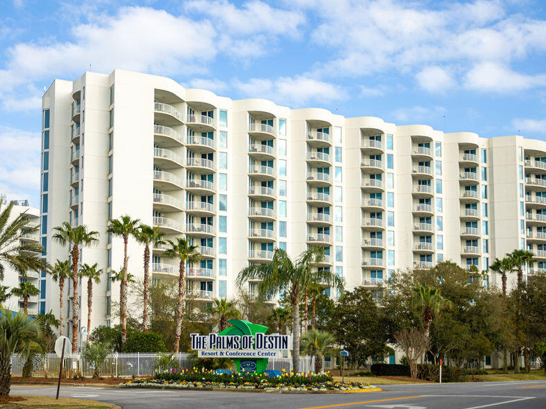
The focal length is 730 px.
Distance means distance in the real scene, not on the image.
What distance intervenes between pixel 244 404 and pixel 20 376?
101 ft

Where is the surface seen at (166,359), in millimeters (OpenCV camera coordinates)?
(-6982, 10235, 47790)

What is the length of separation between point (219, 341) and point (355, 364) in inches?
1430

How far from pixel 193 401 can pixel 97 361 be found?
25.8 meters

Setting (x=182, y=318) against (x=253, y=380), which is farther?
(x=182, y=318)

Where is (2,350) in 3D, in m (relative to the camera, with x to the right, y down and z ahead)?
(-9.46, 5.13, 25.42)

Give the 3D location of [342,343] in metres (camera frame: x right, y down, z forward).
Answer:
(6.74, 13.58, 70.71)

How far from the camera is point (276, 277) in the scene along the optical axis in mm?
39303

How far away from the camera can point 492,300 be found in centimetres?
6884

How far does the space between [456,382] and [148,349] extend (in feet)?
79.3

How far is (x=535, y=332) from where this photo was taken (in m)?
79.9

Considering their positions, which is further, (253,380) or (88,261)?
(88,261)

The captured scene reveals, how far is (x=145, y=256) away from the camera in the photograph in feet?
217

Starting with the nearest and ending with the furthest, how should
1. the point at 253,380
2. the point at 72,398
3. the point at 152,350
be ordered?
the point at 72,398 < the point at 253,380 < the point at 152,350

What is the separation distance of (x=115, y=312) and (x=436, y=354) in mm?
31873

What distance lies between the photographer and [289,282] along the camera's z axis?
3984 cm

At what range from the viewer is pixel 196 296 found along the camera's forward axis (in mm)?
76286

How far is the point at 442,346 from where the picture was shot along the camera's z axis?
66.9 metres

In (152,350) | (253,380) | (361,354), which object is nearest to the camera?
(253,380)

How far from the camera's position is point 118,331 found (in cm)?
6641

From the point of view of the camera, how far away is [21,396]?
27.5m

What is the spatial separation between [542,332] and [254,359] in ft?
166

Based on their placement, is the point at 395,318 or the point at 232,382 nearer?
the point at 232,382
